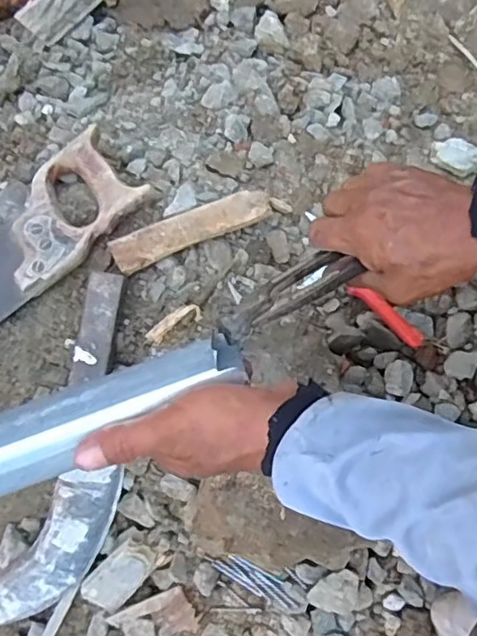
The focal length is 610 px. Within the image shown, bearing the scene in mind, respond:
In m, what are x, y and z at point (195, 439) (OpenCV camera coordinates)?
(-0.023, 0.067, 0.347)

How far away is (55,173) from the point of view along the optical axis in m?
0.637

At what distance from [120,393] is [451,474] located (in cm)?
19.5

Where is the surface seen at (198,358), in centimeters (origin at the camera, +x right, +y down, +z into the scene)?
(-2.3, 2.5, 37.8)

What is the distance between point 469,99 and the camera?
0.702 m

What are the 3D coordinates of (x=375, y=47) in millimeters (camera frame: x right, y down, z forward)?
(167, -330, 722)

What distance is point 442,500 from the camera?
29.3cm

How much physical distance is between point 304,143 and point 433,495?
479mm

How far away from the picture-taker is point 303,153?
674mm

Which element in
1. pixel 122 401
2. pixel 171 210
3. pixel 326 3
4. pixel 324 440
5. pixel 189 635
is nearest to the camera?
pixel 324 440

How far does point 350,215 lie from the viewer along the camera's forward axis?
1.307 ft

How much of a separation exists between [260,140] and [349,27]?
202 millimetres

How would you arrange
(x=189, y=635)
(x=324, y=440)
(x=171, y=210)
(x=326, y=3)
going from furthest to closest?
(x=326, y=3) > (x=171, y=210) > (x=189, y=635) > (x=324, y=440)

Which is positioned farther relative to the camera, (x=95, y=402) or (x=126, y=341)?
(x=126, y=341)

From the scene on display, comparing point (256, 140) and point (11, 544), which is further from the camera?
point (256, 140)

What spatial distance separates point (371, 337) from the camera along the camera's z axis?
2.047ft

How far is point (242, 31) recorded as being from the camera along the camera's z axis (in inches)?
30.24

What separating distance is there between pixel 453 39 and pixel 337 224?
472mm

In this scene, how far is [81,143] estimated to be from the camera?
637 mm

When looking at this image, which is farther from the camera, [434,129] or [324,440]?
[434,129]

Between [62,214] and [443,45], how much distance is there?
495mm

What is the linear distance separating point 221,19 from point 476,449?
2.216 ft

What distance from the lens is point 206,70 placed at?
0.735 meters
